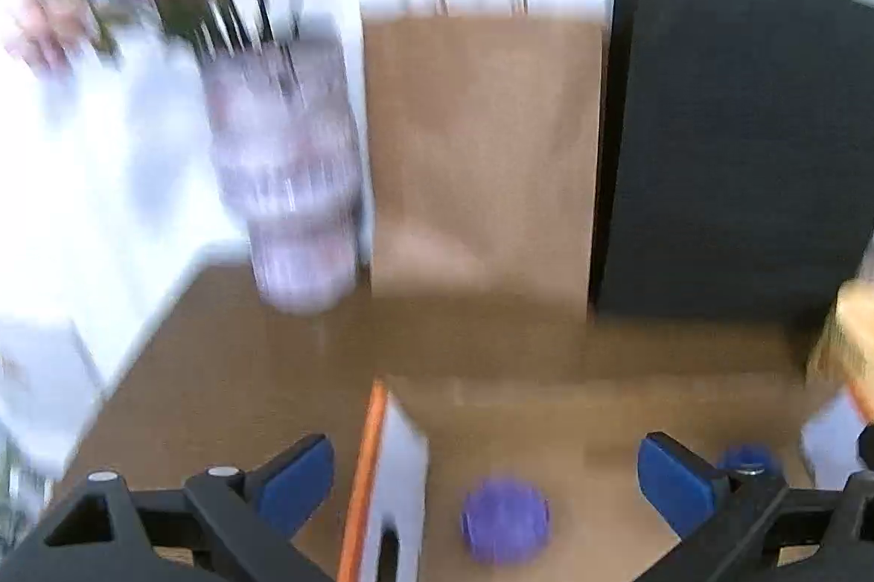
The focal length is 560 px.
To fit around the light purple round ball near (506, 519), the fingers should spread 55 mm.
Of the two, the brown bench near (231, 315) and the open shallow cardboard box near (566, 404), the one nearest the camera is the open shallow cardboard box.
